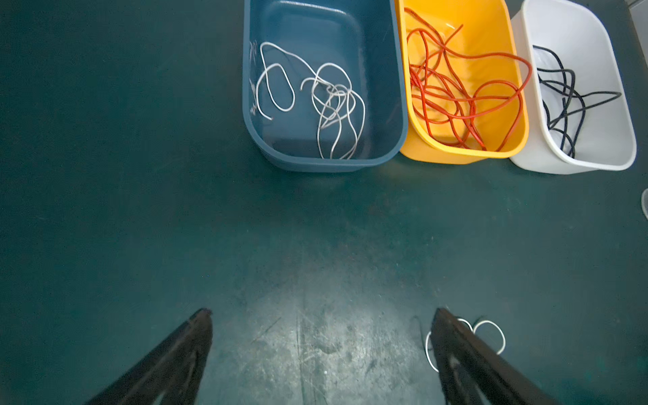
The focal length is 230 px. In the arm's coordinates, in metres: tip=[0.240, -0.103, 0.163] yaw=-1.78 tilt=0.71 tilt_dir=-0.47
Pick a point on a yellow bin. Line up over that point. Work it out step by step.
Yellow bin: at (484, 35)
Where the gripper would land: (286, 278)
Error right in the image ≈ 0.275 m
Error up in the image ≈ 0.307 m
Image right, in the arm's axes = (cos(yaw), sin(yaw)) = (cos(-1.78), sin(-1.78)) = (-0.208, -0.978)
Image up, in the arm's axes = (-sin(yaw), cos(yaw)) = (0.978, -0.208)
Move = error right × image right + error up × image up = 0.275 × (-0.208, -0.978) + 0.307 × (0.978, -0.208) = (0.243, -0.333) m
Target = tip + move = (0.240, -0.103) + (0.243, -0.333) = (0.483, -0.436) m
Distance to move = √(0.243² + (-0.333)²) = 0.412 m
Lined up to begin with (within 0.02 m)? 0.412 ≥ 0.02, so no
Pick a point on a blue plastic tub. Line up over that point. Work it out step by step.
Blue plastic tub: at (345, 32)
Where the gripper would land: (286, 278)
Error right in the image ≈ 0.074 m
Error up in the image ≈ 0.302 m
Image right, in the arm's axes = (cos(yaw), sin(yaw)) = (cos(-1.78), sin(-1.78)) = (-0.208, -0.978)
Image up, in the arm's axes = (-sin(yaw), cos(yaw)) = (0.978, -0.208)
Move = error right × image right + error up × image up = 0.074 × (-0.208, -0.978) + 0.302 × (0.978, -0.208) = (0.280, -0.135) m
Target = tip + move = (0.240, -0.103) + (0.280, -0.135) = (0.520, -0.238) m
Distance to move = √(0.280² + (-0.135)²) = 0.311 m
Lined up to begin with (within 0.02 m)? 0.311 ≥ 0.02, so no
